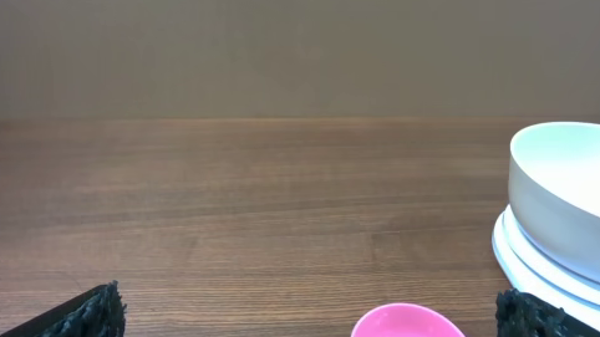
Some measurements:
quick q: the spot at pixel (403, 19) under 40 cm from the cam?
No

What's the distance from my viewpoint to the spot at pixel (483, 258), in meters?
0.349 m

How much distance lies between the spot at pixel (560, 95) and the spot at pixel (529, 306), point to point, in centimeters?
65.4 cm

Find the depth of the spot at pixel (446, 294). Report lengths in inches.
12.3 in

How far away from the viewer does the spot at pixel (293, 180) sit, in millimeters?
460 mm

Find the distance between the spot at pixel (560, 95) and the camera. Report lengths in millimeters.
611 mm

